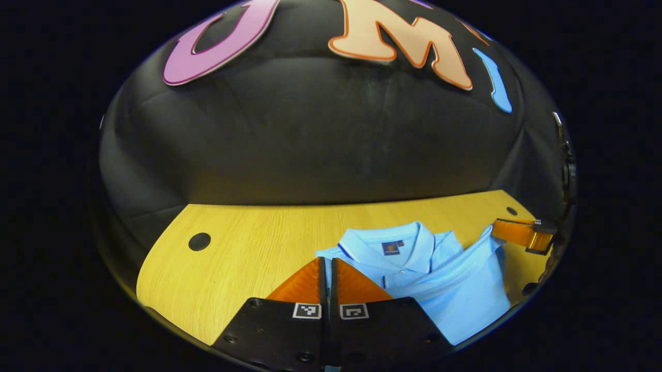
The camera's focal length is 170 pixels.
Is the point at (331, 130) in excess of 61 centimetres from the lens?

Nope

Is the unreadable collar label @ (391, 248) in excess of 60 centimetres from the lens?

Nope

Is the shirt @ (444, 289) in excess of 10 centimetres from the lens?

Yep

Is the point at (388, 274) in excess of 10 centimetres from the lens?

Yep

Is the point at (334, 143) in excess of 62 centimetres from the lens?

Nope

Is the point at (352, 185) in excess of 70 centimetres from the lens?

Nope

